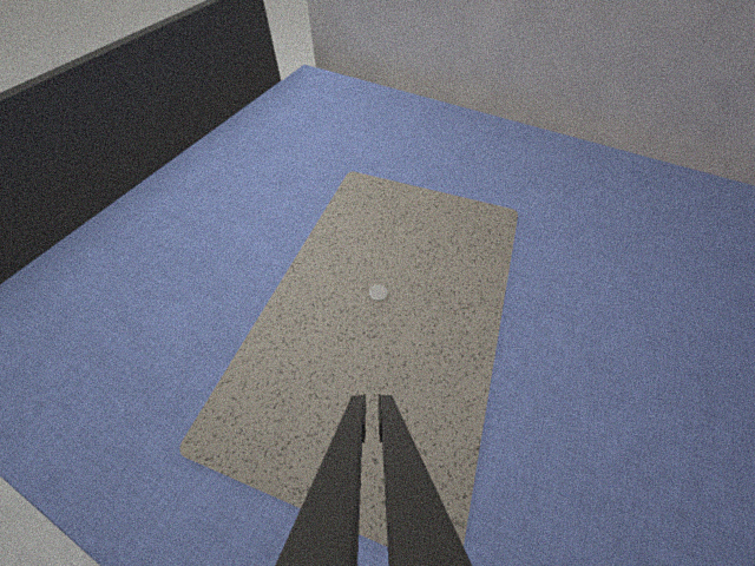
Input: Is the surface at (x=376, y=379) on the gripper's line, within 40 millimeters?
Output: no
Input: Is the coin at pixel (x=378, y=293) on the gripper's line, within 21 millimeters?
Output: yes
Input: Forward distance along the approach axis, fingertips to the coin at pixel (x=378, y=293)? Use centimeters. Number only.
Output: 26.2
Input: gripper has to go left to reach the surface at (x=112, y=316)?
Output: yes
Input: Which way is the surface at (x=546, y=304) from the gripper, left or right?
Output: right
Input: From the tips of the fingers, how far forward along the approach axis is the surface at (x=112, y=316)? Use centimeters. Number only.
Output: 24.9
